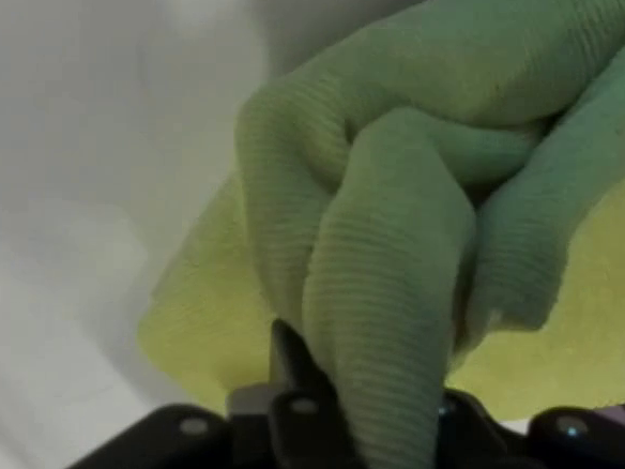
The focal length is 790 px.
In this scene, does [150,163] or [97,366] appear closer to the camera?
[150,163]

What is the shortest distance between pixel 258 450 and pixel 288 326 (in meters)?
0.04

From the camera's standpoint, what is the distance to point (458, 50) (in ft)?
0.57

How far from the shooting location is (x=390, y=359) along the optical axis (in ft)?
0.43

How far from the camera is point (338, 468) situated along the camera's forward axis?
104 millimetres

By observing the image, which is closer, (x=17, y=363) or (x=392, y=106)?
(x=392, y=106)

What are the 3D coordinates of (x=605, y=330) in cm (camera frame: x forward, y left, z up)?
(20.4, -7.0, -2.4)

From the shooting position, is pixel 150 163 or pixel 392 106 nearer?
pixel 392 106

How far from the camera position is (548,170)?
167mm

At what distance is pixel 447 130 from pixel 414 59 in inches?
0.65

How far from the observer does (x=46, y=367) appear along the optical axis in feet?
0.78

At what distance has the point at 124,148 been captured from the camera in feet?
0.66

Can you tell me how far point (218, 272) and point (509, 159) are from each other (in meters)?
0.07

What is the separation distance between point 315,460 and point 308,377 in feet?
0.12

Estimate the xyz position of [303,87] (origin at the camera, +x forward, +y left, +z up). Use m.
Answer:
(0.170, 0.002, 0.031)

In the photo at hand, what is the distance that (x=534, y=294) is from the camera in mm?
158

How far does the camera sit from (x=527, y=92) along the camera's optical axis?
0.18 metres

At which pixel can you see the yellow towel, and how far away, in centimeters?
[417,186], 15.3 centimeters
